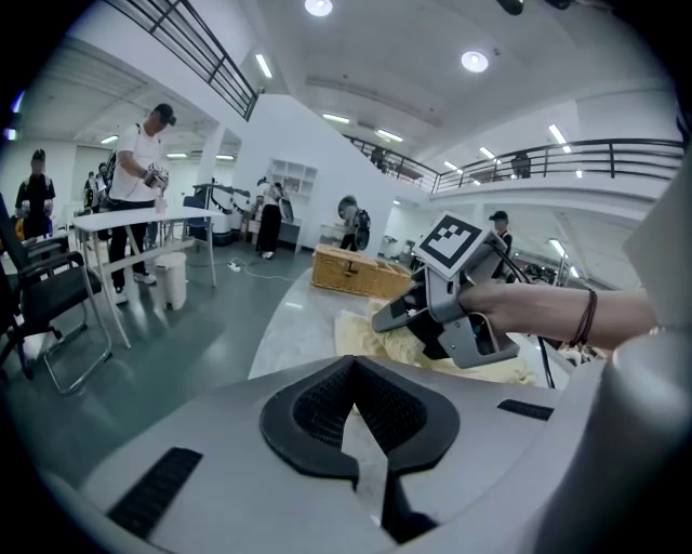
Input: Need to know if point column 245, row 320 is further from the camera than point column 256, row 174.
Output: No.
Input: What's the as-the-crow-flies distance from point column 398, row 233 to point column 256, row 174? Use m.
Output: 5.32
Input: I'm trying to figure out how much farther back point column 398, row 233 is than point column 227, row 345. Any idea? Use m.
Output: 5.53
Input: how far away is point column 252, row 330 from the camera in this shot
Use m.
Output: 1.15
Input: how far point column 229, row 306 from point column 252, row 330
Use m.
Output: 0.38
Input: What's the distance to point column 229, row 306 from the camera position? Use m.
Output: 1.28
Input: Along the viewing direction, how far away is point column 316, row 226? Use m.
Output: 3.66
